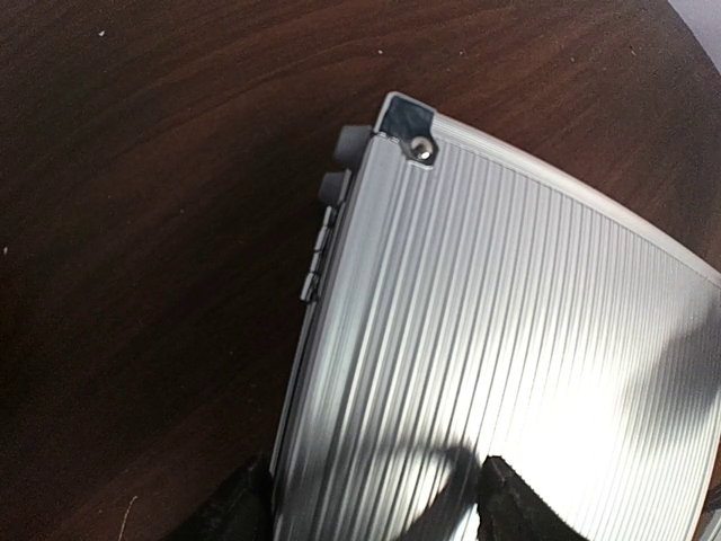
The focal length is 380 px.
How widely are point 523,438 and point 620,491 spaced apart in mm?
54

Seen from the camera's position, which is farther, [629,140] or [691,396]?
[629,140]

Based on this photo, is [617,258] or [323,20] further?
[323,20]

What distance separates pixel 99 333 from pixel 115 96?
11.0 cm

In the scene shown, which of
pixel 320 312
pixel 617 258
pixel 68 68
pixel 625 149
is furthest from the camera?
pixel 625 149

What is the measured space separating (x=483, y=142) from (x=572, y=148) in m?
0.13

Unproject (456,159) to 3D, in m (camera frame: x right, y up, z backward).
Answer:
(0.024, 0.034, -0.098)

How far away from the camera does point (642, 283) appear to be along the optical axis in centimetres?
11.1

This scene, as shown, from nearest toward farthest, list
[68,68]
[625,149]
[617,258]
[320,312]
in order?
1. [320,312]
2. [617,258]
3. [68,68]
4. [625,149]

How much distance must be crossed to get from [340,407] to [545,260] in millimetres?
69

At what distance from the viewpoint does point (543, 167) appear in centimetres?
10.7

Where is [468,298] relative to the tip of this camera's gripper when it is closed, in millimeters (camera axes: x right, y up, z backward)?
(24, 49, 0)

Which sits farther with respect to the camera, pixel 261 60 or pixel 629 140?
pixel 629 140

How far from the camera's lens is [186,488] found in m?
0.13

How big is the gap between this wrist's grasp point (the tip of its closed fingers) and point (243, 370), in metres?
0.07

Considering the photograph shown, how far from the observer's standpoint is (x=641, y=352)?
106 millimetres

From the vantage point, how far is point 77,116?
13.2 cm

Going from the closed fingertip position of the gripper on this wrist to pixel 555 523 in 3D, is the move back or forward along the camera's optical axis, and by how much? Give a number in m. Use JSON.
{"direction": "back", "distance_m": 0.035}

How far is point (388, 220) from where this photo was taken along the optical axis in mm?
91

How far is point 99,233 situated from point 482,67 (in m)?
0.21

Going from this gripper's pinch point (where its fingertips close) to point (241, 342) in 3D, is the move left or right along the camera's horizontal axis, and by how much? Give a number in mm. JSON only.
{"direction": "left", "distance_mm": 51}

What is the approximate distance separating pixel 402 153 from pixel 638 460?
13.0 centimetres

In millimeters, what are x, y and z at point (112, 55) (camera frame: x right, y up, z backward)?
(-131, 115, -139)

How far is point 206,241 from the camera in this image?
142mm

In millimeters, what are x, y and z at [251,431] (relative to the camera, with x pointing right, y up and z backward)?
(-46, -58, -136)

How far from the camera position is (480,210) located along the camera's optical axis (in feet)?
0.32

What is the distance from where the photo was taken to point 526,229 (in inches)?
3.97
